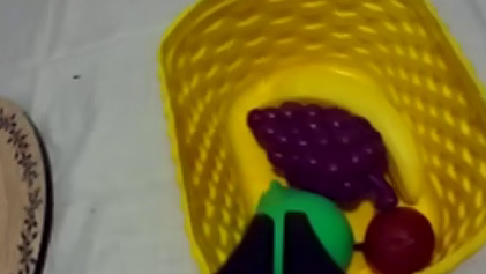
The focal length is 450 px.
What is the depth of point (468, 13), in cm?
40.1
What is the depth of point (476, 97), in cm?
24.4
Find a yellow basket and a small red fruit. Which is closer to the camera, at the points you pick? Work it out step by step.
Yellow basket: pixel (327, 29), depth ≈ 34.6 cm
Small red fruit: pixel (399, 241), depth ≈ 26.7 cm
Depths: 26.7 < 34.6
Answer: small red fruit
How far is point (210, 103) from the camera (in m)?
0.330
